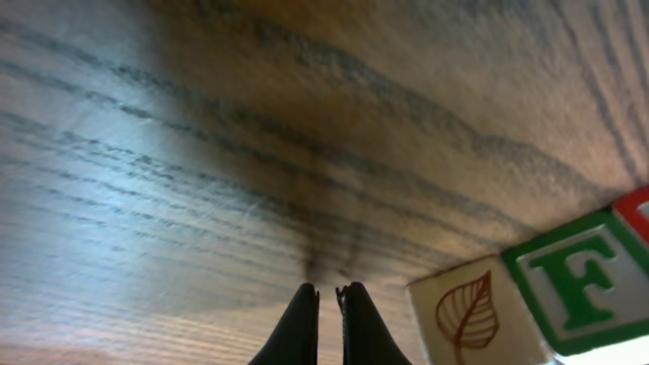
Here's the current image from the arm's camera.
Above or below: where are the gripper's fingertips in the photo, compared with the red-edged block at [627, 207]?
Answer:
below
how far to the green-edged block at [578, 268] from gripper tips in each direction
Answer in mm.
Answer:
right 65 mm, then up 17 mm, then back 6 mm
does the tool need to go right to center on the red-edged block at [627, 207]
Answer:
yep
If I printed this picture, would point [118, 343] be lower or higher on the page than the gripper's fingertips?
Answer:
lower
